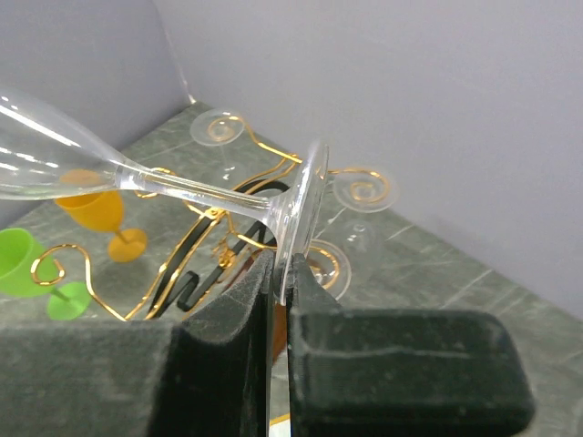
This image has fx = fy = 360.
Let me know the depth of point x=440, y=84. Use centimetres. 45 centimetres
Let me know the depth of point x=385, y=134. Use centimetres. 57 centimetres
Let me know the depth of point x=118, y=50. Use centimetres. 75 centimetres
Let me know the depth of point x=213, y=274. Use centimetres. 40 centimetres
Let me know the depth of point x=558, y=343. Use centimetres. 53 centimetres
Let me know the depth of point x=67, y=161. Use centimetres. 15 centimetres
